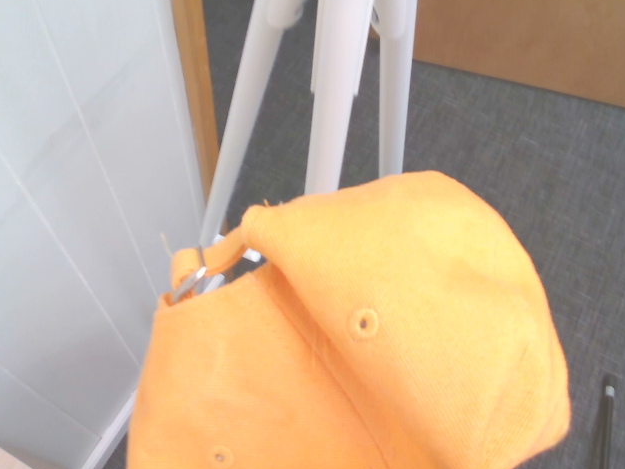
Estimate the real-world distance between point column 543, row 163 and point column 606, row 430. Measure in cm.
69.8 centimetres

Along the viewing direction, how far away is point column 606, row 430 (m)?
1.364 metres

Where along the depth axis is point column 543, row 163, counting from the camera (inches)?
65.6 inches

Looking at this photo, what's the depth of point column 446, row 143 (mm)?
1663 millimetres

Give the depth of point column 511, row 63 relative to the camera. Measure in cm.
168.6 centimetres

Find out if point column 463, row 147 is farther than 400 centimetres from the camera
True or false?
False

